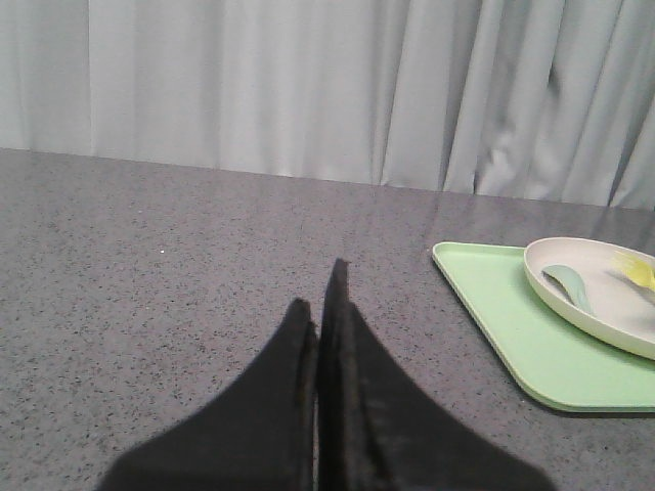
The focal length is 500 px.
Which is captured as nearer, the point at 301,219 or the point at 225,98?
the point at 301,219

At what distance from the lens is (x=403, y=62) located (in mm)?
738

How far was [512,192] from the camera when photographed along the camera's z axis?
864 millimetres

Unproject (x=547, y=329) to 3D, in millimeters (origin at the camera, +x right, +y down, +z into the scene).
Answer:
(209, 102, 483)

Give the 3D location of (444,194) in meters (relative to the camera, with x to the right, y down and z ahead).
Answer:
(0.193, -0.046, 0.832)

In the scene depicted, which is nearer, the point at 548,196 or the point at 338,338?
the point at 338,338

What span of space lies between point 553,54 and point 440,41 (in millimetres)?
184

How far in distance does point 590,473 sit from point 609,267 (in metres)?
0.35

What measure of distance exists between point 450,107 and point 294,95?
24.6 cm

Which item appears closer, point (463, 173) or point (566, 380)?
point (566, 380)

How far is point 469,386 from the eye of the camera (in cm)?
39.4

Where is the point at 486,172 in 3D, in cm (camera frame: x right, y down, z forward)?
(26.8, -8.6, 85.4)

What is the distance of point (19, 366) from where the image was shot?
1.132 ft

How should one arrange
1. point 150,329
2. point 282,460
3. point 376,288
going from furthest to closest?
point 376,288, point 150,329, point 282,460

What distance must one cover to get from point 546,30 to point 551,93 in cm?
10.6

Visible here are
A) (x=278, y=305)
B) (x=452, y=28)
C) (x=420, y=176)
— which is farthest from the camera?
(x=420, y=176)

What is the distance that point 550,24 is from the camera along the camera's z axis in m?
0.74

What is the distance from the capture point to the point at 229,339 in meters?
0.40

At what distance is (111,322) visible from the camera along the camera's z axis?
1.321 feet

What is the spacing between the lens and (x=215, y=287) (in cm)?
46.9

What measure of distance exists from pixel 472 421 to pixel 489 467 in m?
0.33

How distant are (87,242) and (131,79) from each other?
0.30 m

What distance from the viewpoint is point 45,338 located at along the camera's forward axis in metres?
0.38
